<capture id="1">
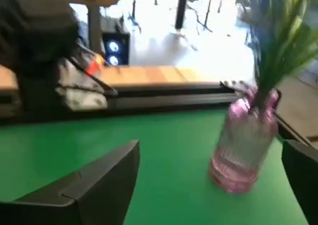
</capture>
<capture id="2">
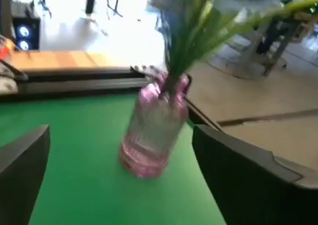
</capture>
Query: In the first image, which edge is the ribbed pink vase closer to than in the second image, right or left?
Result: right
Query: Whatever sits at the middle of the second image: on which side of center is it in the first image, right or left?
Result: right
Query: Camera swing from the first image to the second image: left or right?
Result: right
